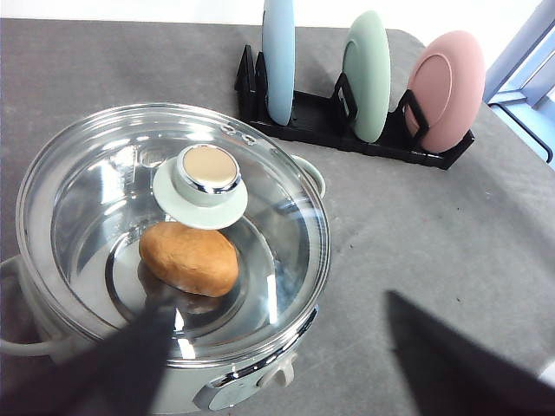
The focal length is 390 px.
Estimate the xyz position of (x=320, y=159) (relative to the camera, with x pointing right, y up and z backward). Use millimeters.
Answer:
(52, 80, -649)

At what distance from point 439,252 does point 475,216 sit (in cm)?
14.3

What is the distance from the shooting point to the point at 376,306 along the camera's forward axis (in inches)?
19.80

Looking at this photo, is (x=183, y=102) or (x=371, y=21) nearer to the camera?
(x=371, y=21)

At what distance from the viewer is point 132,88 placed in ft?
1.975

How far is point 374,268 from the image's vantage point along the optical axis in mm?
541

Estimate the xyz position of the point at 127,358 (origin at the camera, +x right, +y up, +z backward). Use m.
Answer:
(-0.035, -0.033, -0.087)

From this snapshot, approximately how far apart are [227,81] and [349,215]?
32.5 cm

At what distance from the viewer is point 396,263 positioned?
56.1 centimetres

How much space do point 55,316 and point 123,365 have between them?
0.647 ft

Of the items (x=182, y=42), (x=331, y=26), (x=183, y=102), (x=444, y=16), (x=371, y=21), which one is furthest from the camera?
(x=444, y=16)

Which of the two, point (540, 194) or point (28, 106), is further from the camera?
point (540, 194)

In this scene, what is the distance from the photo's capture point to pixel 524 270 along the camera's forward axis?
2.121 feet

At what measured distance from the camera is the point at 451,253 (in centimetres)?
61.4

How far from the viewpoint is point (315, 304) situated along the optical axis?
31.5cm

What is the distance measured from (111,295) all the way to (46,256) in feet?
0.344

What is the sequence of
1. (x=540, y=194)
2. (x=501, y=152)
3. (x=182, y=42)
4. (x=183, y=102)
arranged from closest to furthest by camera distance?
(x=183, y=102)
(x=182, y=42)
(x=540, y=194)
(x=501, y=152)

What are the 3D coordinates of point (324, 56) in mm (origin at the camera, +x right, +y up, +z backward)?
(79, 330, -864)

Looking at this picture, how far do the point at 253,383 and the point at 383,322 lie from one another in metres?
0.232

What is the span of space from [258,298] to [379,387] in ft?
0.559

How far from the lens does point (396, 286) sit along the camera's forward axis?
1.754 feet

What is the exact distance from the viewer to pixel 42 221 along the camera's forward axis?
0.286m

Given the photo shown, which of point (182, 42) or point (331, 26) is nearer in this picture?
point (182, 42)
